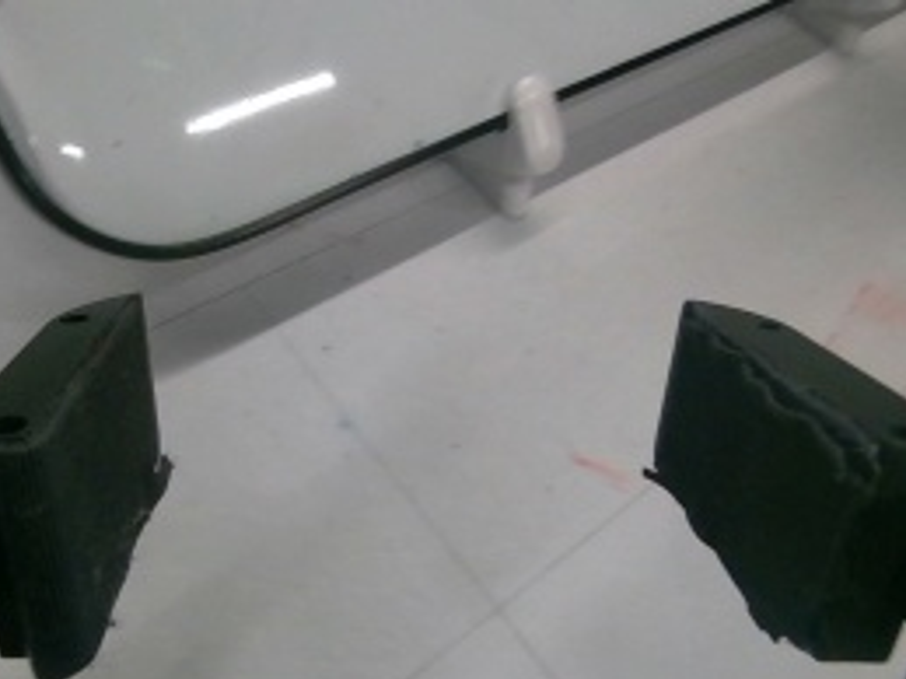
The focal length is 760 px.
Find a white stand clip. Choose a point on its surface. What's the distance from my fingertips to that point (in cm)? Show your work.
Where the fingertips would meet: pixel (397, 387), depth ≈ 10.8 cm
White stand clip: pixel (501, 162), depth ≈ 19.1 cm
Ahead = object depth - fingertip depth = 19.1 - 10.8 = 8.3 cm
Right of the fingertips ≈ 3.0 cm
Down from the fingertips ≈ -6.0 cm
Distance = √(ahead² + right² + down²) = √(8.3² + 3.0² + (-6.0)²) = 10.7 cm
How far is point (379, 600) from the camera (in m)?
0.148
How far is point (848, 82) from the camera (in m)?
0.265
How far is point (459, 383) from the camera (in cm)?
17.6
